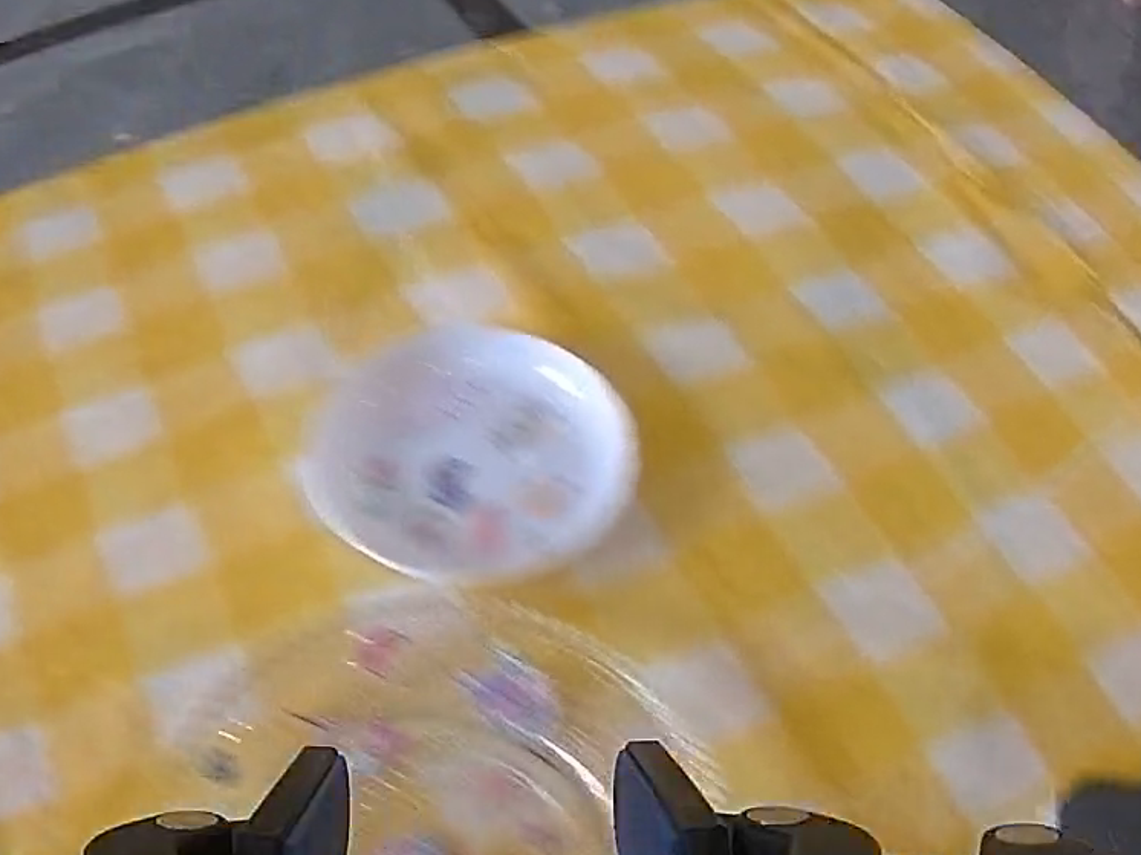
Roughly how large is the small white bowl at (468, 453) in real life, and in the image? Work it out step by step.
Real size ≈ 9.9 cm
Edge pixels: (339, 382), (609, 532)
Apparent size = √((609 − 339)² + (532 − 382)²) = 309 px
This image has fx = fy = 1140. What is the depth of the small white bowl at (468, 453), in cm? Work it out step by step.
Depth = focal length × real size / apparent size = 1140 × 9.9 / 309 = 36.5 cm
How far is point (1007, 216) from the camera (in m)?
0.43
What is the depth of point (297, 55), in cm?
120.2
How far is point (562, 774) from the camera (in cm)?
29.4
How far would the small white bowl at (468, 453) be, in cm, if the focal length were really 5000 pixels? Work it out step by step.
Depth = focal length × real size / apparent size = 5000 × 9.9 / 309 = 160.2 cm
